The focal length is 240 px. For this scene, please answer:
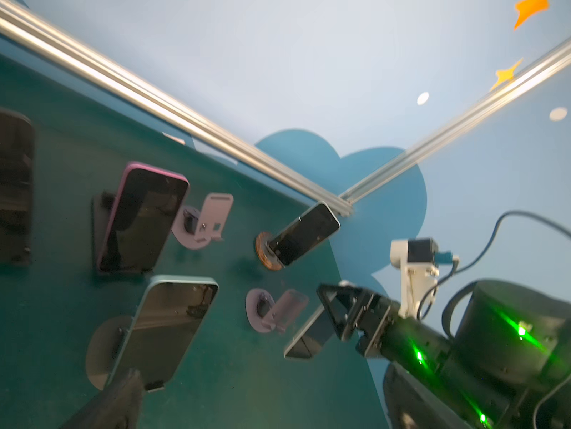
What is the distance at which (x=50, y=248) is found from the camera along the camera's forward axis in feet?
0.857

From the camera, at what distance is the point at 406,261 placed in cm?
30.0

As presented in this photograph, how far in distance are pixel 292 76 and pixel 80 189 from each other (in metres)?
0.405

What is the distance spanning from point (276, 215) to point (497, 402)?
0.516m

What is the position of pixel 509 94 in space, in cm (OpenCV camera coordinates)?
(51.6, -25.5, 64.0)

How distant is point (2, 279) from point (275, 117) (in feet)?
1.630

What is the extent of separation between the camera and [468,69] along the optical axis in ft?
1.915

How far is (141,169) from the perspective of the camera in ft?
0.777

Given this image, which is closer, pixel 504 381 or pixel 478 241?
pixel 504 381

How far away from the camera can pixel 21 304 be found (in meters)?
0.220

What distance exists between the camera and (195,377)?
12.25 inches

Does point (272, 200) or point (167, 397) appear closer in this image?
point (167, 397)

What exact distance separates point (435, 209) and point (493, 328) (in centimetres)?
55.0

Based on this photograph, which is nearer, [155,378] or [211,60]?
[155,378]

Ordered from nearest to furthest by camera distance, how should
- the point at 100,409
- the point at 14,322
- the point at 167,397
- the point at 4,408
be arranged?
1. the point at 100,409
2. the point at 4,408
3. the point at 14,322
4. the point at 167,397

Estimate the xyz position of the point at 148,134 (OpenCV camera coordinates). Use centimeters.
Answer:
(-27.1, -14.5, 46.2)

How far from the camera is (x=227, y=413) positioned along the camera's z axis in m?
0.319

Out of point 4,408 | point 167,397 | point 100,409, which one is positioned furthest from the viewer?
point 167,397

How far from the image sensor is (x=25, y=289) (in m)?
0.228

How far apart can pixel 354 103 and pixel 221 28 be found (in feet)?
1.027

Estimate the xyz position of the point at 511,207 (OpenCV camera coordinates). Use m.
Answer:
(0.508, -0.012, 0.598)

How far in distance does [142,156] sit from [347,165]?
539 millimetres

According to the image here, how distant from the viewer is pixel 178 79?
16.98 inches
